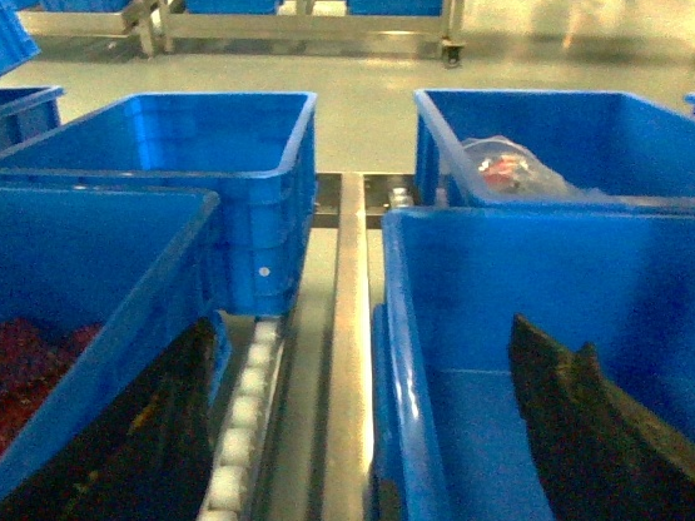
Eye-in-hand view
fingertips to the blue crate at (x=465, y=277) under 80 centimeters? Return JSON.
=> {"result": true}
